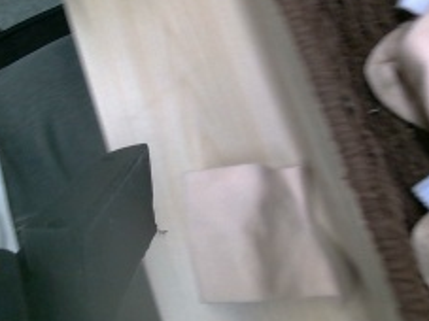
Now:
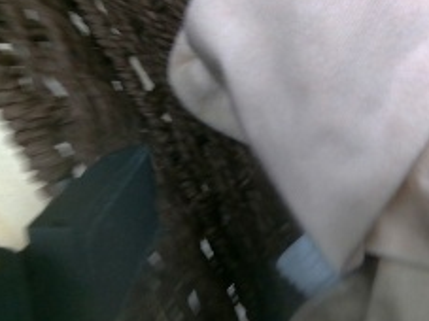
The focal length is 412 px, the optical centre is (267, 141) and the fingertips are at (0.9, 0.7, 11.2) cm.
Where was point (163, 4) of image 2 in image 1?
[364, 30]
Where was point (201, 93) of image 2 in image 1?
[387, 83]
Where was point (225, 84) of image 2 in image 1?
[416, 78]
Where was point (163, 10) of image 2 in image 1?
[364, 33]
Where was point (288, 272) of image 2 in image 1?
[419, 194]
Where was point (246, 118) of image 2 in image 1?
out of view
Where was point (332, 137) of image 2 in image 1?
out of view
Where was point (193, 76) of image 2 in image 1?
[383, 72]
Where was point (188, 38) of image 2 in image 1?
[390, 50]
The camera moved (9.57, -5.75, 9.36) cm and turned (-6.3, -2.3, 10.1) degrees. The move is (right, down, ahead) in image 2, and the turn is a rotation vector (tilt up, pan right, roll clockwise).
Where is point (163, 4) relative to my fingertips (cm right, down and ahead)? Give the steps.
Match in image 1: (364, 30)
Lens distortion: small
Without the rotation = (364, 30) rotated by (6.3, 2.3, -10.1) degrees = (360, -39)
Shift in x = 360 - 163 = 197 px
Pixels from centre = 360 - 267 = 93 px
Depth = (focal length × move right - pixels from centre × move ahead) / shift = (412 × 9.57 - 93 × 9.36) / 197 = (3942.84 - 870.48) / 197 = 3072.36 / 197 = 15.6 cm
Right of the camera = (x - centre x) × depth / focal length = (163 - 267) × 15.6 / 412 = -3.9 cm
Down from the camera = (y - centre y) × depth / focal length = (4 - 141) × 15.6 / 412 = -5.2 cm
From the fingertips = (right, down, depth) - fingertips = (-3.9, -5.2, 15.6) - (0.9, 0.7, 11.2) = (-4.8, -5.9, 4.4) cm
Would the fingertips close on that exact spot? no
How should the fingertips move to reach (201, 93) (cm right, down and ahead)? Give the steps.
Match in image 1: (387, 83)
Lens distortion: small
Without the rotation = (387, 83) rotated by (6.3, 2.3, -10.1) degrees = (392, 12)
Shift in x = 392 - 201 = 191 px
Pixels from centre = 392 - 267 = 125 px
Depth = (focal length × move right - pixels from centre × move ahead) / shift = (412 × 9.57 - 125 × 9.36) / 191 = (3942.84 - 1170) / 191 = 2772.84 / 191 = 14.5 cm
Right of the camera = (x - centre x) × depth / focal length = (201 - 267) × 14.5 / 412 = -2.3 cm
Down from the camera = (y - centre y) × depth / focal length = (93 - 141) × 14.5 / 412 = -1.7 cm
From the fingertips = (right, down, depth) - fingertips = (-2.3, -1.7, 14.5) - (0.9, 0.7, 11.2) = (-3.2, -2.4, 3.3) cm
Would the fingertips close on that exact spot? no
